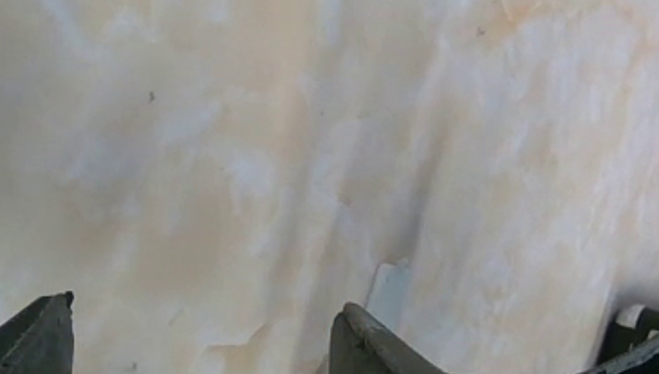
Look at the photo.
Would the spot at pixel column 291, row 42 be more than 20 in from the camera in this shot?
nope

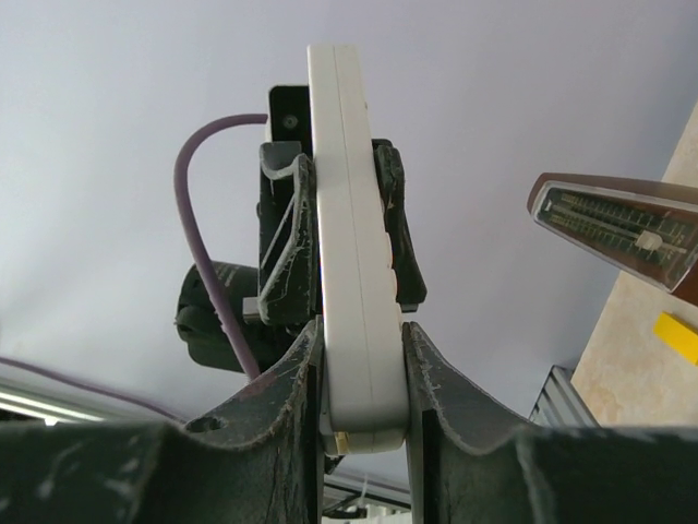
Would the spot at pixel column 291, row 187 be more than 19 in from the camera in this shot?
nope

